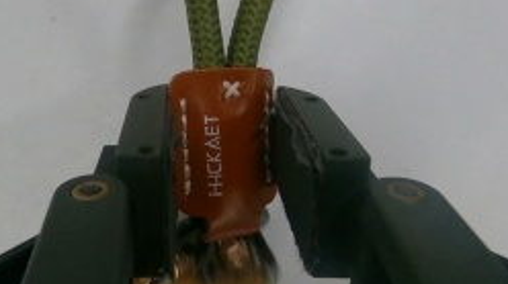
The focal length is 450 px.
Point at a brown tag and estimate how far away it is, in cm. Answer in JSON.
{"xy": [220, 97], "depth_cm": 9.5}
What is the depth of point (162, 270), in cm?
8.3
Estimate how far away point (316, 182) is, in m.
0.079
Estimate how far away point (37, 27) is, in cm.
12.7
